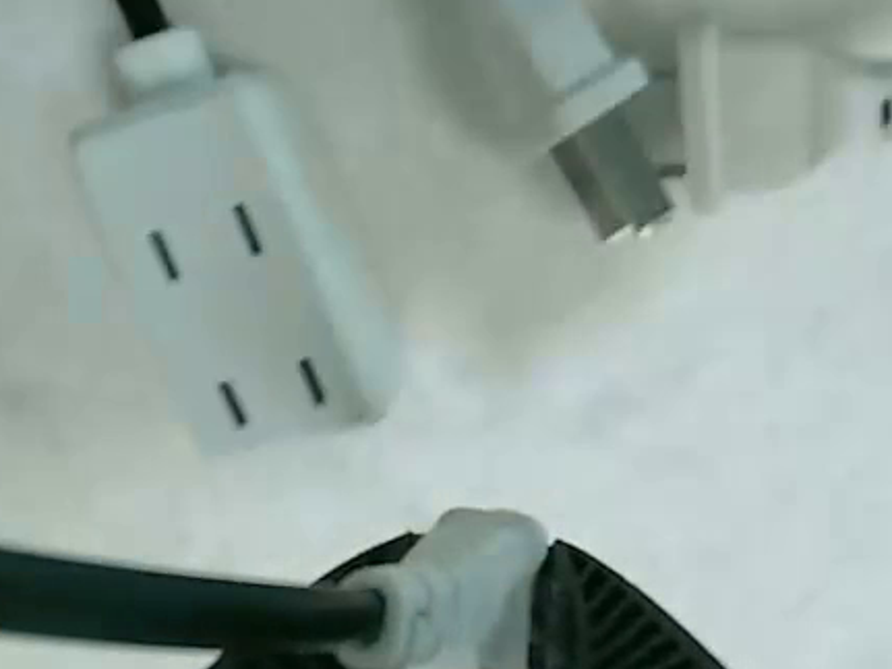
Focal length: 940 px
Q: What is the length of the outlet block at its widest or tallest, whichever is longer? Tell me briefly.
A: Somewhere around 5.7cm.
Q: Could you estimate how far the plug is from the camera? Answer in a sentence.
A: The camera is 11.9cm from the plug.
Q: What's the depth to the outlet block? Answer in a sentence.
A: It's 11.9cm away.
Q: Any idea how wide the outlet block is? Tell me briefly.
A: Probably around 2.7cm.
